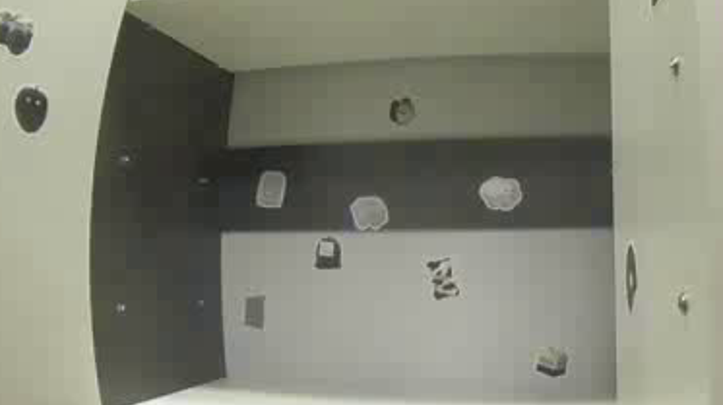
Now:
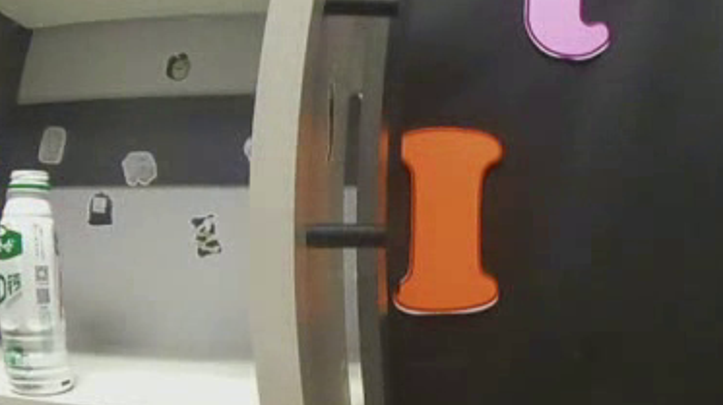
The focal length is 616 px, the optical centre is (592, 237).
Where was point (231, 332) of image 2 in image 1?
[480, 376]
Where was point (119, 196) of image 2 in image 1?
[347, 240]
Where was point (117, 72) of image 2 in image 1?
[334, 116]
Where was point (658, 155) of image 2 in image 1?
out of view
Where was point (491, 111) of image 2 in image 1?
hidden
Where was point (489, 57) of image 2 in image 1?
hidden
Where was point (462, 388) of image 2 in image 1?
out of view
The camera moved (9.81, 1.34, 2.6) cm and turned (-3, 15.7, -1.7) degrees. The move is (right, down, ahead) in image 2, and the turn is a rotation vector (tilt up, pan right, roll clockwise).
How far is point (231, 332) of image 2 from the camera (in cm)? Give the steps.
Same point in image 1: (480, 376)
Lens distortion: too large to triangulate
Depth by eye ≈ 70.3 cm
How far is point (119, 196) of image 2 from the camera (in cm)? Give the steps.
Same point in image 1: (347, 240)
Lens distortion: too large to triangulate
Depth by eye ≈ 63.6 cm
